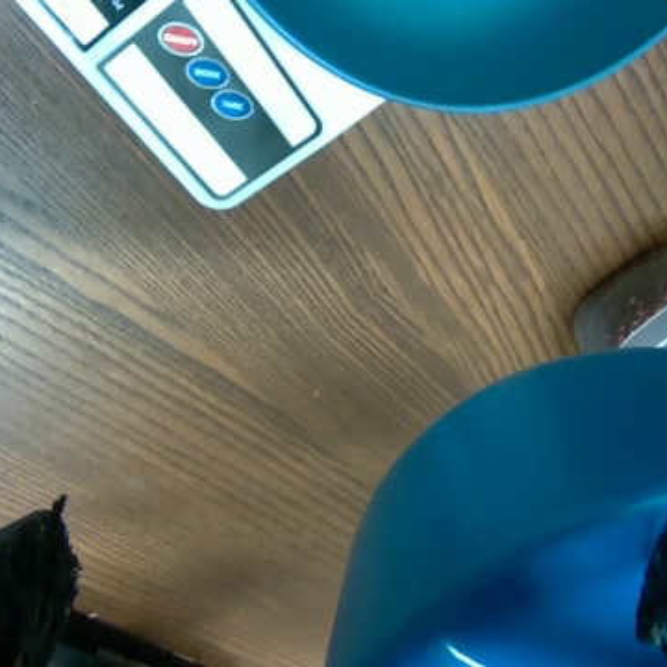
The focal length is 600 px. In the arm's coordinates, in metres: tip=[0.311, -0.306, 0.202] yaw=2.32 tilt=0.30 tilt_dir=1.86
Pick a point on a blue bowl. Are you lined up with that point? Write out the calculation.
Blue bowl: pixel (447, 54)
Spot straight below the gripper: (244, 166)
Gap right in the picture ≈ 0.062 m
Gap up in the picture ≈ 0.050 m
Picture right, in the arm's axes = (cos(yaw), sin(yaw)) = (cos(2.32), sin(2.32)) = (-0.681, 0.732)
Picture up, in the arm's axes = (-sin(yaw), cos(yaw)) = (-0.732, -0.681)
Move = gap right × picture right + gap up × picture up = 0.062 × (-0.681, 0.732) + 0.050 × (-0.732, -0.681) = (-0.079, 0.011) m
Target = tip + move = (0.311, -0.306) + (-0.079, 0.011) = (0.232, -0.295) m
Distance to move = √((-0.079)² + 0.011²) = 0.080 m
Lined up (within 0.02 m)? 0.080 ≥ 0.02, so no
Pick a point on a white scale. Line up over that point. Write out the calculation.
White scale: pixel (228, 102)
Spot straight below the gripper: (244, 166)
Gap right in the picture ≈ -0.003 m
Gap up in the picture ≈ 0.026 m
Picture right, in the arm's axes = (cos(yaw), sin(yaw)) = (cos(2.32), sin(2.32)) = (-0.681, 0.732)
Picture up, in the arm's axes = (-sin(yaw), cos(yaw)) = (-0.732, -0.681)
Move = gap right × picture right + gap up × picture up = -0.003 × (-0.681, 0.732) + 0.026 × (-0.732, -0.681) = (-0.017, -0.020) m
Target = tip + move = (0.311, -0.306) + (-0.017, -0.020) = (0.294, -0.326) m
Distance to move = √((-0.017)² + (-0.020)²) = 0.026 m
Lined up to begin with (within 0.02 m)? 0.026 ≥ 0.02, so no
